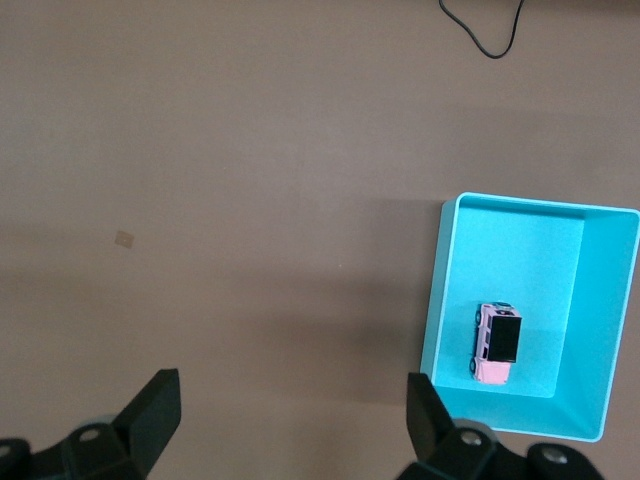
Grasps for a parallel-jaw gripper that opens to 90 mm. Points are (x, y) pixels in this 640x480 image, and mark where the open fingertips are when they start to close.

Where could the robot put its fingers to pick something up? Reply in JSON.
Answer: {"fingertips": [[468, 334], [519, 340]]}

